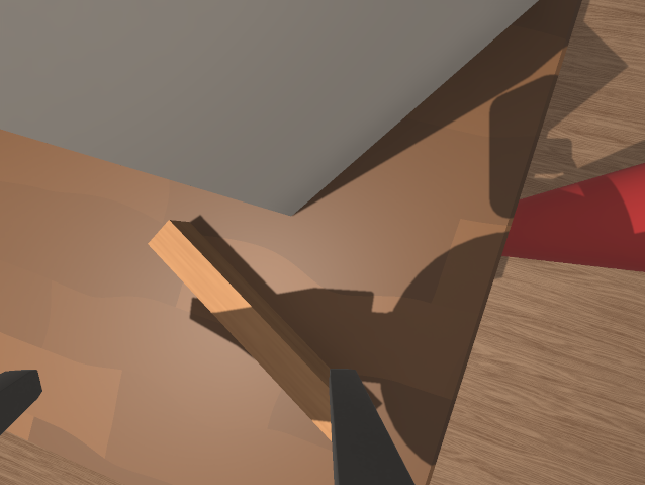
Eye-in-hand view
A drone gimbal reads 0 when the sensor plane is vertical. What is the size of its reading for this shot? 81°.
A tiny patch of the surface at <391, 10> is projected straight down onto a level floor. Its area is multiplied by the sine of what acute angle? 0°.
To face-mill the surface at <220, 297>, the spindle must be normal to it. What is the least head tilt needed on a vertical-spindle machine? 0°.
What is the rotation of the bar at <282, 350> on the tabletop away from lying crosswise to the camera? 44°.
